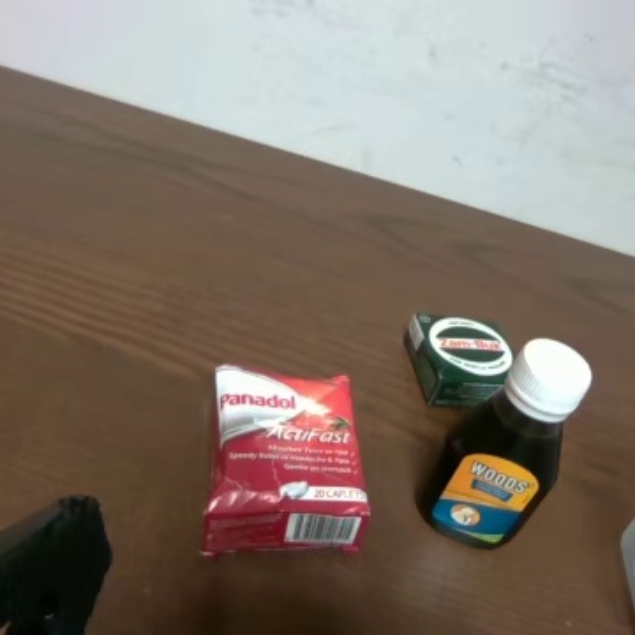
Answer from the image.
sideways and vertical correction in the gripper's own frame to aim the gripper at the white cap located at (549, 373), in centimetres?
7.3 centimeters right; 4.5 centimeters down.
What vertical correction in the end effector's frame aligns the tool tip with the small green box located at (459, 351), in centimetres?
10.4 centimeters down.
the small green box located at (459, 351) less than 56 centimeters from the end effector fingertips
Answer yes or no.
Yes.
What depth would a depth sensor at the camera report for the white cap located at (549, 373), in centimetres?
Approx. 22.3 centimeters.
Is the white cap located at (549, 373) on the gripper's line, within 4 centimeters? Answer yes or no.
No.
